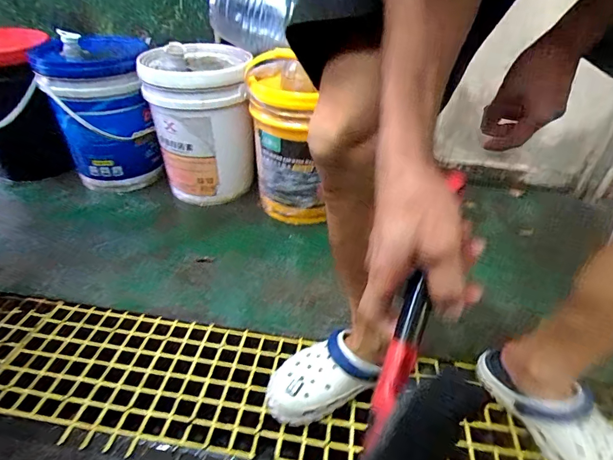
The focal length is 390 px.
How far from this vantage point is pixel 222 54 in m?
1.06

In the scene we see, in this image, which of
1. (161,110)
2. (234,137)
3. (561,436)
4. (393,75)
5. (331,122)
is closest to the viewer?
(393,75)

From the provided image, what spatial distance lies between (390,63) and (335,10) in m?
0.11

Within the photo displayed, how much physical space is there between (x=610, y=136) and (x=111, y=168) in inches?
56.69

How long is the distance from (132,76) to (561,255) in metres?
1.41

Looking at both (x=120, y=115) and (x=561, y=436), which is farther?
(x=120, y=115)

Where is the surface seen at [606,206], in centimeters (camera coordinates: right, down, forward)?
(92.2, -7.2, 120.7)

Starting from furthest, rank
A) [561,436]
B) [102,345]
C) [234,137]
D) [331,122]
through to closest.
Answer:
[234,137]
[102,345]
[561,436]
[331,122]

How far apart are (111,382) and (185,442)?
0.19m

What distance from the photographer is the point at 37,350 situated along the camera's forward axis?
0.74 m

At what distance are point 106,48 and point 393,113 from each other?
1.12 m

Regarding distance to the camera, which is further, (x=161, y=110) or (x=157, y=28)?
(x=157, y=28)

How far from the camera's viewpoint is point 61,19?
1.14 meters

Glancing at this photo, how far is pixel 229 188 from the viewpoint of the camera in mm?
1136

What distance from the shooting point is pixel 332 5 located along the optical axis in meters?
0.38

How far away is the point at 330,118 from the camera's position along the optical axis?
0.42 metres

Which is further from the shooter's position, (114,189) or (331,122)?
(114,189)

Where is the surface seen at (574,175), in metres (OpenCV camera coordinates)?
(0.830, -0.168, 1.219)

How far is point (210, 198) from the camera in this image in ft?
3.70

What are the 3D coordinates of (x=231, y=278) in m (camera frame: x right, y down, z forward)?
(-0.184, 0.117, 0.950)

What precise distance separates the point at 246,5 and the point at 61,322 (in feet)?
2.74

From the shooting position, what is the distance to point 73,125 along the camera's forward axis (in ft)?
3.30

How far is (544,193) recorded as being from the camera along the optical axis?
1.26 metres
